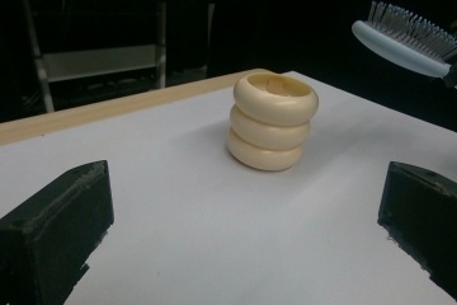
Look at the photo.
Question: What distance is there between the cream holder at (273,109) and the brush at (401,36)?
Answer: 0.143 m

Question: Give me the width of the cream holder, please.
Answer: 0.097 m

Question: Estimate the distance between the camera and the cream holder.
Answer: 0.300 m

